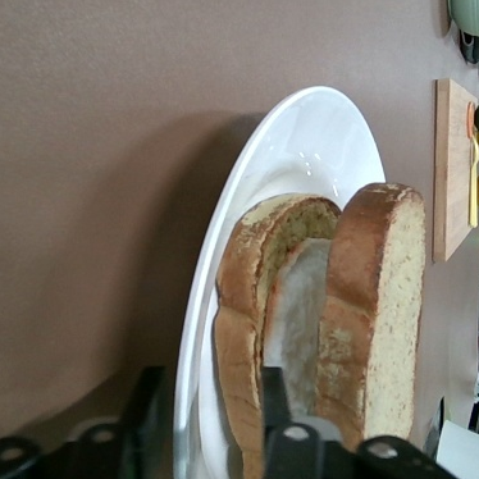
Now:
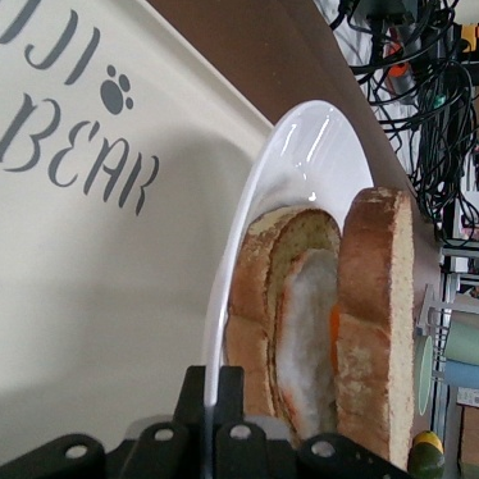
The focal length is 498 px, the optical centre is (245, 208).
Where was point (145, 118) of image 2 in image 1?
out of view
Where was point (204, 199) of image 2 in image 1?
out of view
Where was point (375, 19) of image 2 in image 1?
out of view
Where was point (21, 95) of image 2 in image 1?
out of view
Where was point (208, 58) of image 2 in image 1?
out of view
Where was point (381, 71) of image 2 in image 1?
out of view
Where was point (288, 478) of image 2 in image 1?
on the gripper
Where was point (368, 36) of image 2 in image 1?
out of view
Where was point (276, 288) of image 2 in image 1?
moved
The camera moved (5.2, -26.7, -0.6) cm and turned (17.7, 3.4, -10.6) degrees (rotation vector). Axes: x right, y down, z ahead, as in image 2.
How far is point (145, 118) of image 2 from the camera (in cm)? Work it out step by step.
Match in image 1: out of view, so can't triangulate
Depth by eye ≈ 22.5 cm
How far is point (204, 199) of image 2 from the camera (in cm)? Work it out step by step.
Match in image 1: out of view, so can't triangulate
Depth by eye ≈ 27.1 cm
